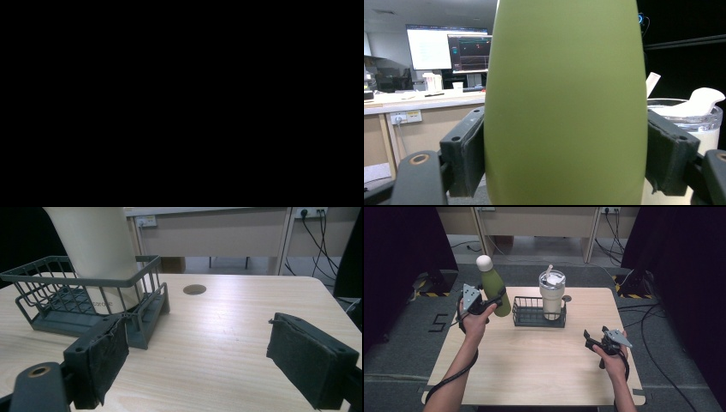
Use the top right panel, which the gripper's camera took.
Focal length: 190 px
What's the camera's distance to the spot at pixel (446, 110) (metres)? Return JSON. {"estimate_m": 1.34}
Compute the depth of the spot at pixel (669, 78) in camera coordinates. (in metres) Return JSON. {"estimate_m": 1.15}
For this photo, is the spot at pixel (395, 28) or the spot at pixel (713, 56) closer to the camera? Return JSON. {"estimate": "spot at pixel (713, 56)"}
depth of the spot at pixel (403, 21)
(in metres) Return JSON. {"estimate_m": 3.82}
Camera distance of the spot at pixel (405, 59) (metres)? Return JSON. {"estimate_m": 3.96}
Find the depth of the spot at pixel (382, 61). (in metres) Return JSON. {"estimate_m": 3.85}
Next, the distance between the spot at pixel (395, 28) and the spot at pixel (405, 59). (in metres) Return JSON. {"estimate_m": 0.63}
